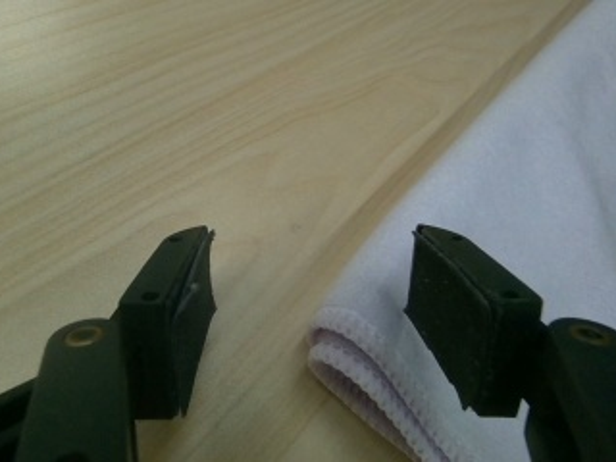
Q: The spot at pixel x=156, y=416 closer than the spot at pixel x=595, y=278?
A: Yes
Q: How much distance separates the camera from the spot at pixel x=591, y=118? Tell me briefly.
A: Estimated at 0.231 meters.
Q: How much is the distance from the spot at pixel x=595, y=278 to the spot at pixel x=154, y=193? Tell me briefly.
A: 0.173 meters
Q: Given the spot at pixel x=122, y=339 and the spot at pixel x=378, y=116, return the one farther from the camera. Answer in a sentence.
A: The farther one is the spot at pixel x=378, y=116.
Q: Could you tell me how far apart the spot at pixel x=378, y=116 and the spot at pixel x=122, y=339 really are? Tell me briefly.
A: About 0.150 meters.
